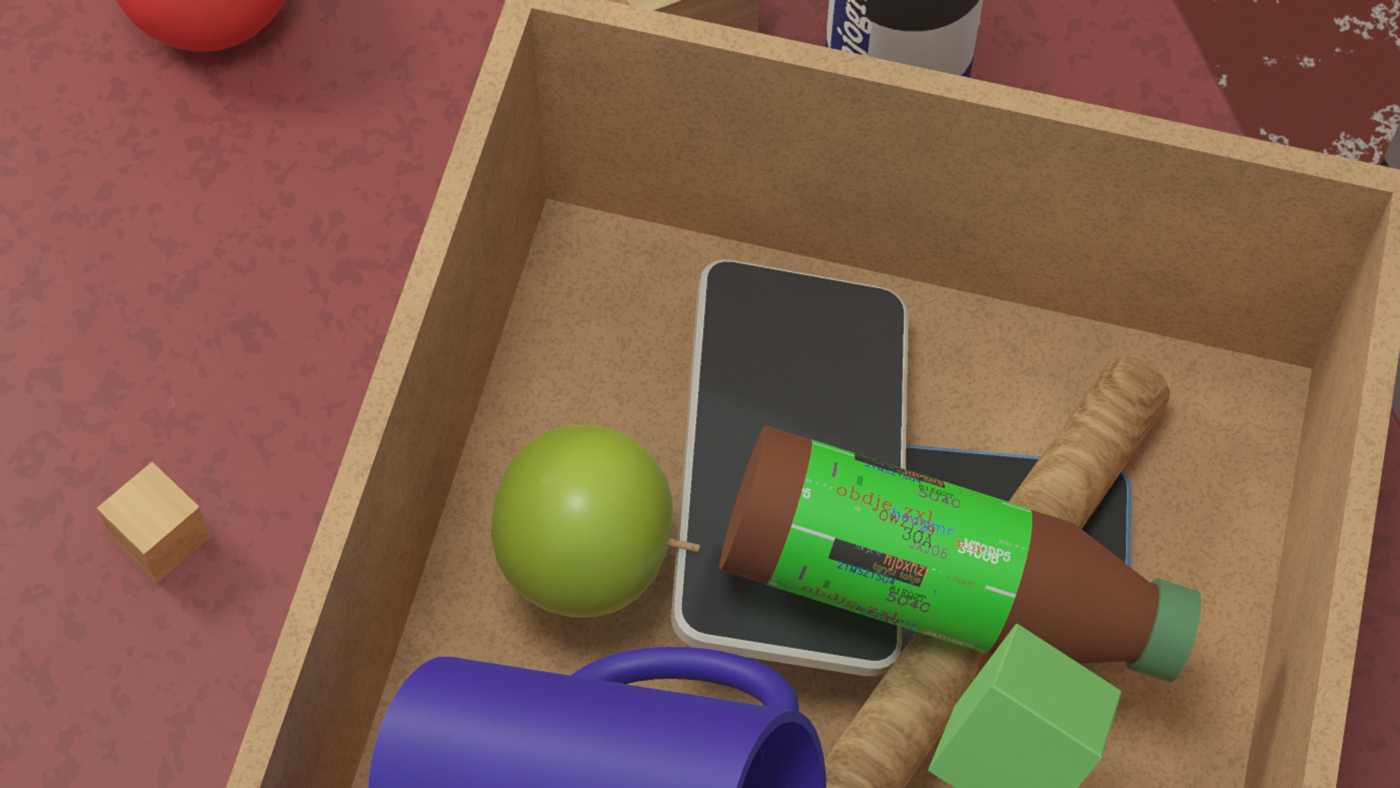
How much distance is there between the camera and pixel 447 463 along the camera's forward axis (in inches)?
34.74

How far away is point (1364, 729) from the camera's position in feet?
2.831

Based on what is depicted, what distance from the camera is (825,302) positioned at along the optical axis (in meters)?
0.903

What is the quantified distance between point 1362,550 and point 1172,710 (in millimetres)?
123

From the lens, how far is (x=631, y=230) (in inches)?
37.27

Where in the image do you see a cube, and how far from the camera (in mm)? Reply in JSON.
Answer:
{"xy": [1027, 721], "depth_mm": 723}

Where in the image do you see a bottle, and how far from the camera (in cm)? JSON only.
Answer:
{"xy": [946, 560], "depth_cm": 78.5}

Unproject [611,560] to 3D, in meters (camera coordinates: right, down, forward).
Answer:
(-0.028, 0.052, 0.810)

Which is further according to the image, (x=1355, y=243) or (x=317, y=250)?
(x=317, y=250)

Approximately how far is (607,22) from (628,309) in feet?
0.407

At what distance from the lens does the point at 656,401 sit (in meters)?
0.914

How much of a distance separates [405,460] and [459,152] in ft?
0.324

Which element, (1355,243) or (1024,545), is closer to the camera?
(1024,545)

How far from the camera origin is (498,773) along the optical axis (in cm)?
71.0

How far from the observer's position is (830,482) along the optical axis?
30.97 inches

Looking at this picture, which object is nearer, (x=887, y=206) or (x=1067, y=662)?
(x=1067, y=662)

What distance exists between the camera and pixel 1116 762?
0.854 meters

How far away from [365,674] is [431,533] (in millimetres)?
70

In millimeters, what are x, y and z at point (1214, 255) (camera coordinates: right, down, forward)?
(173, -47, 876)
